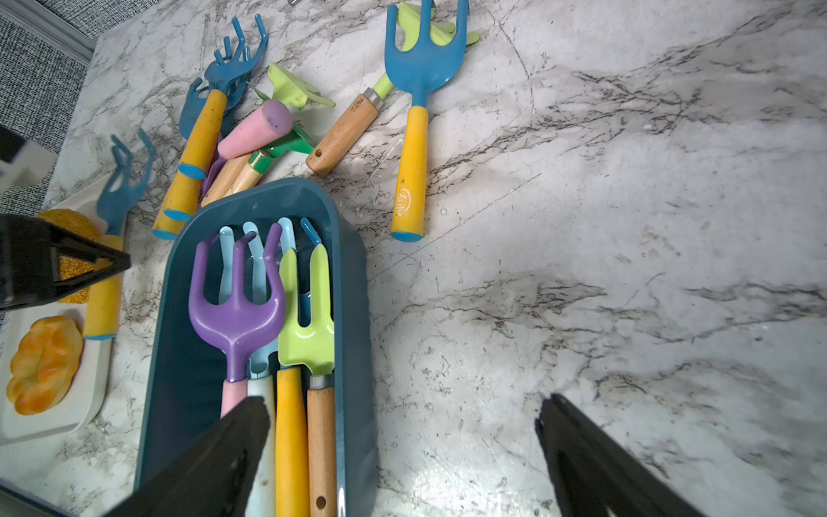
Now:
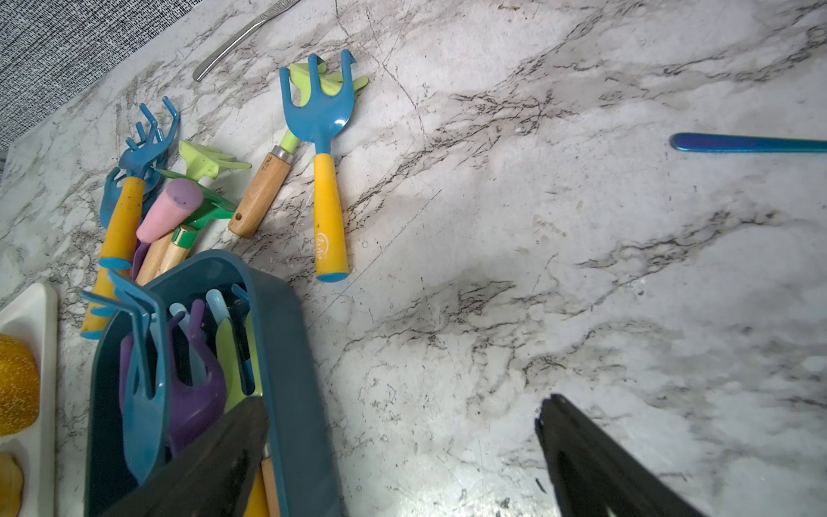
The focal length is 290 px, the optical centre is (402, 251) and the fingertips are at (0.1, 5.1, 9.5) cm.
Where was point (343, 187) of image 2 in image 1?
[431, 148]
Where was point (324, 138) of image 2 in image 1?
[424, 90]
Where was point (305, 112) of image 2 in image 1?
[407, 58]
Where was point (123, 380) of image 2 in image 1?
[195, 283]
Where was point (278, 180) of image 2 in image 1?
[363, 125]
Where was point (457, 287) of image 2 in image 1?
[538, 279]
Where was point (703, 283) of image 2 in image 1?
out of view
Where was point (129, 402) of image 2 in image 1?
[199, 305]
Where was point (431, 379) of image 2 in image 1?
[491, 364]
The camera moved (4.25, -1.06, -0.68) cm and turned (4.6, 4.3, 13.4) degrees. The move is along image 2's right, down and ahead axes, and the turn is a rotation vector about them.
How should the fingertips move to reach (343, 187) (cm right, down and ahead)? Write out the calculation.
In image 1: (431, 148)
Lens distortion: small
Without the rotation = (431, 148) rotated by (-4.6, -4.3, -13.4) degrees = (388, 172)
Disparity in x = 388 − 343 = 45 px
Pixels from centre = 388 − 402 = -14 px
Depth = (focal length × move right − pixels from centre × move ahead) / disparity = (290 × 4.25 − (-14) × (-0.68)) / 45 = (1232.5 − 9.52) / 45 = 1222.98 / 45 = 27.2 cm
Right of the camera ≈ -5.5 cm
Down from the camera ≈ -5.5 cm
Offset = (right, down, depth) − fingertips = (-5.5, -5.5, 27.2) − (0.1, 5.1, 9.5) = (-5.6, -10.6, 17.7) cm
Between the fingers? no
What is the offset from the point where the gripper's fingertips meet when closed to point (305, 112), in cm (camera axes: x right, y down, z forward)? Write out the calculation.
In image 1: (407, 58)
Lens distortion: small, but non-square pixels can throw off triangulation
Depth by eye ≈ 26.7 cm
Right of the camera ≈ -9.0 cm
Down from the camera ≈ -11.9 cm
Offset = (right, down, depth) − fingertips = (-9.0, -11.9, 26.7) − (0.1, 5.1, 9.5) = (-9.1, -17.0, 17.2) cm
Between the fingers? no
